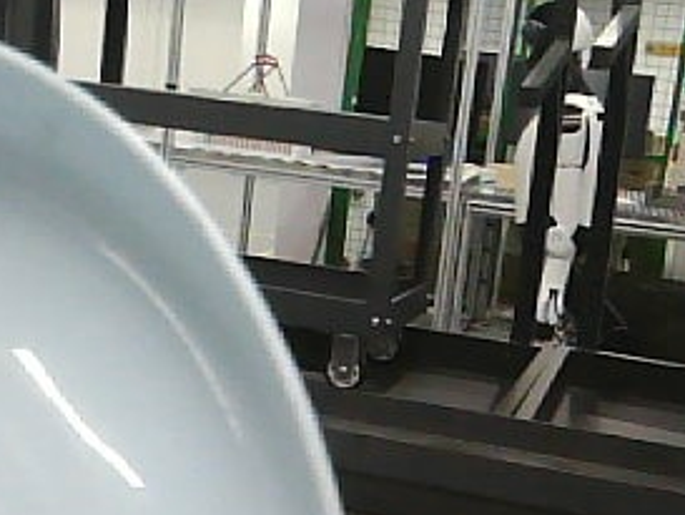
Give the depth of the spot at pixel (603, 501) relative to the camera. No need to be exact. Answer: 111 centimetres
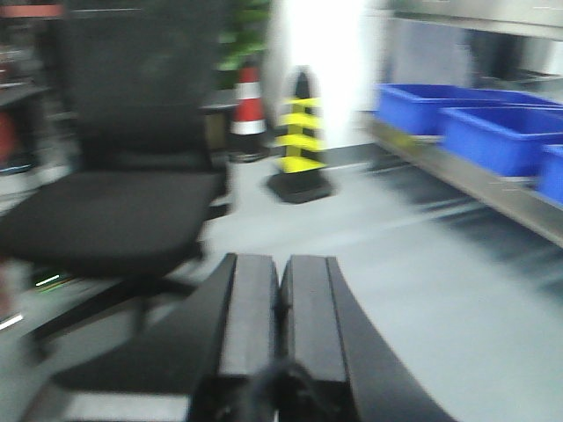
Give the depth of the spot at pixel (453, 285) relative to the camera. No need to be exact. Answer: 154 centimetres
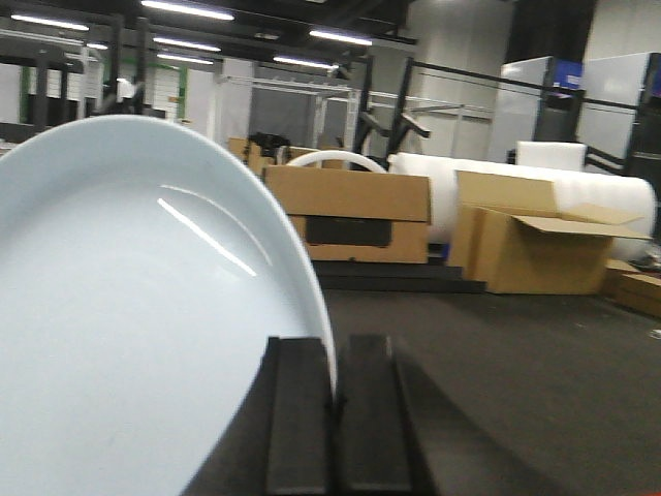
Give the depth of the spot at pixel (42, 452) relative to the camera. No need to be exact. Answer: 15 centimetres
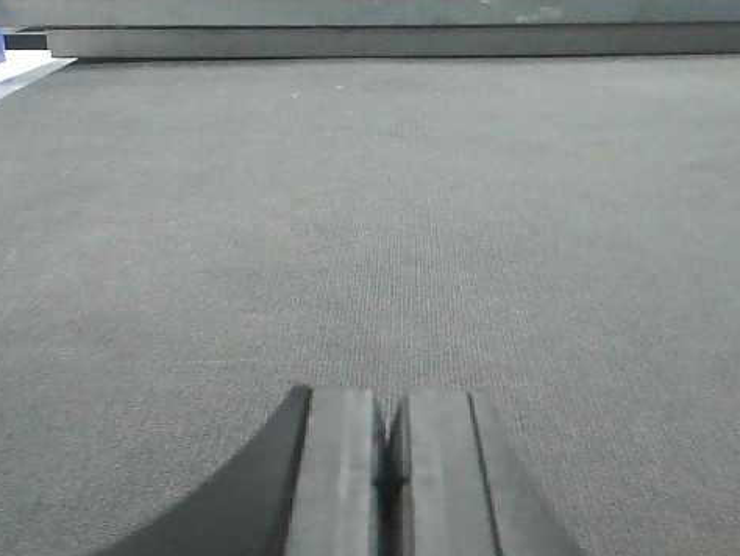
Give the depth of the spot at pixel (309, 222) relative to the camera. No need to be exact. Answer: 52 centimetres
